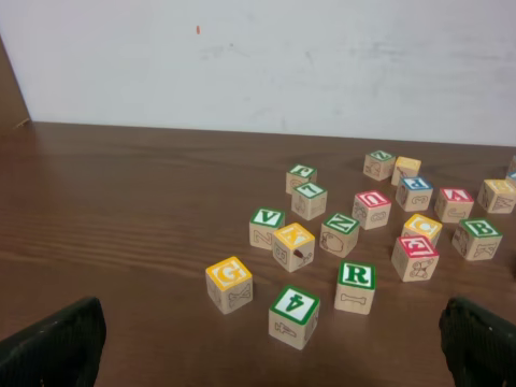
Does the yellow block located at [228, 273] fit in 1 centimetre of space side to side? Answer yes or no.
no
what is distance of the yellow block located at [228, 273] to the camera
29.2 centimetres.
